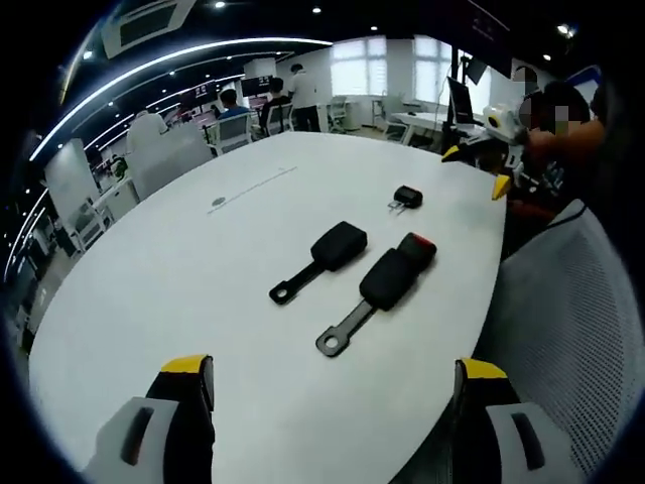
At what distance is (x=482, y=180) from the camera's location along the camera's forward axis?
1.605ft

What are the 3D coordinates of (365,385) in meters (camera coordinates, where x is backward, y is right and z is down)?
(-0.178, 0.035, 0.129)

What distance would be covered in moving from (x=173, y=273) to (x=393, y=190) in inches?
18.33

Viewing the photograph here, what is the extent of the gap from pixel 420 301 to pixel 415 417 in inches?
5.45

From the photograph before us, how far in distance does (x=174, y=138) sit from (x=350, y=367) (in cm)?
137.1

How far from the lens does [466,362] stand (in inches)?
3.24

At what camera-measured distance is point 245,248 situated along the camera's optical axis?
32.7 cm

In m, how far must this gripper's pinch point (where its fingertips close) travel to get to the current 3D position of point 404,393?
0.12

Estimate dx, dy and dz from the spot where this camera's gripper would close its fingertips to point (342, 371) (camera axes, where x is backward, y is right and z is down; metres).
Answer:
(-0.075, 0.009, 0.059)

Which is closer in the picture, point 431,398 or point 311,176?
point 431,398

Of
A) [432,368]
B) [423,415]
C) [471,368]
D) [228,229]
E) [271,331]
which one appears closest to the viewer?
[471,368]

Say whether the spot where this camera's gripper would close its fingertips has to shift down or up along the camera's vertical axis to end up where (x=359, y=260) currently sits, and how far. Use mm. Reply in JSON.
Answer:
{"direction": "up", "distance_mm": 50}

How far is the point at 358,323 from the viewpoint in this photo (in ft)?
0.73

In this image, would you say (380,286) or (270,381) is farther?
(380,286)

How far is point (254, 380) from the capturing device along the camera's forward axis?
18.5cm

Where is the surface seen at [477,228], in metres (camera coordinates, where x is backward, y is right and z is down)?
(-0.331, 0.280, -0.049)

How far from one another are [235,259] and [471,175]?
65.9cm

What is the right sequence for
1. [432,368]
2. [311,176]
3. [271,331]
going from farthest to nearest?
[311,176]
[271,331]
[432,368]

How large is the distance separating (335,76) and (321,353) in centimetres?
480.3

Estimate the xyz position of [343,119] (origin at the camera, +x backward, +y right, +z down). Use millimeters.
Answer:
(-3520, 266, -2605)

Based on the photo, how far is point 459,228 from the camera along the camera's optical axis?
334 mm

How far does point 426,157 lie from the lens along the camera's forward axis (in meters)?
0.60

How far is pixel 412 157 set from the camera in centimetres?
59.5

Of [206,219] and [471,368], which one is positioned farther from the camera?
[206,219]

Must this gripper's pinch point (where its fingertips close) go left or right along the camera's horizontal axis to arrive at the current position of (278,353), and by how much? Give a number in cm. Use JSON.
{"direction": "left", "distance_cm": 5.8}

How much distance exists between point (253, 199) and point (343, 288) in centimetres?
30.8

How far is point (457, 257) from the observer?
0.934 ft
